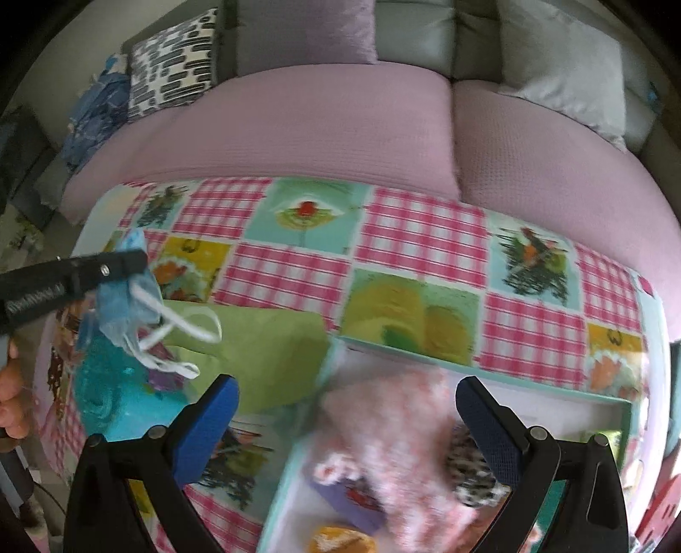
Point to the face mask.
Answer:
(117, 306)

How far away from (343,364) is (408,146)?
0.298 m

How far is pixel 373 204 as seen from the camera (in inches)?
9.84

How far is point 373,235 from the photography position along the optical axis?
0.237 m

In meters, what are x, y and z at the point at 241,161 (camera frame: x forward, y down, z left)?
(0.326, -0.206, 0.152)

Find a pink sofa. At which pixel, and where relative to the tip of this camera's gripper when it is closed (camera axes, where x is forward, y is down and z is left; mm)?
(319, 128), offset (198, -292, 39)

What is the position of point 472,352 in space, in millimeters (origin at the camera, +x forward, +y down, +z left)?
(189, 42, -102)

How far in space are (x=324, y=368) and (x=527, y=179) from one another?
34.8 centimetres

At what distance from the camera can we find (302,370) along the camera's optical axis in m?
0.197

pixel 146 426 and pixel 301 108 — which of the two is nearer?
pixel 146 426

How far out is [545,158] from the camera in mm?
273

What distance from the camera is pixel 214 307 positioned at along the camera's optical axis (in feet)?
0.746

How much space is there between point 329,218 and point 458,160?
23.9 centimetres

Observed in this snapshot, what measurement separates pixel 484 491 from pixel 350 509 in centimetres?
9.5

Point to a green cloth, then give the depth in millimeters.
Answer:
(264, 345), 208 millimeters

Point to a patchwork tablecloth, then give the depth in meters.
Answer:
(426, 238), 0.230 meters

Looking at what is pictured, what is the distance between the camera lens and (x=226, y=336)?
215 mm

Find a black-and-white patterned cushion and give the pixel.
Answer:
(175, 60)

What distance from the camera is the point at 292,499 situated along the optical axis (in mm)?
153

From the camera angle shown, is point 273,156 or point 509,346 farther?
point 273,156

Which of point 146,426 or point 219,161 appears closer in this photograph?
point 146,426

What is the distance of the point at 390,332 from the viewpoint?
0.669 feet

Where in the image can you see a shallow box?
[290,472]
